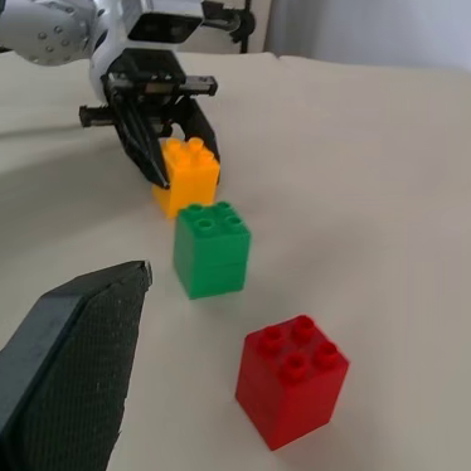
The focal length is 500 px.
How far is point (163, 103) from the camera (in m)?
0.36
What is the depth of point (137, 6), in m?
0.30
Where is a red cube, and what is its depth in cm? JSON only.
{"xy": [294, 369], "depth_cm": 18.4}
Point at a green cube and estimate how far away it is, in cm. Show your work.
Position in the image: (212, 237)
Opposite edges: (212, 205), (212, 295)
Size in the image = 295 - 205 = 90 px
Real size ≈ 4.9 cm
Depth = focal length · real size / size in the image = 500 · 4.9 / 90 = 27.2 cm
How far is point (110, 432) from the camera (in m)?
0.08
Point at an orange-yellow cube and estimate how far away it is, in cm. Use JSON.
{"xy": [193, 168], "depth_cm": 31.5}
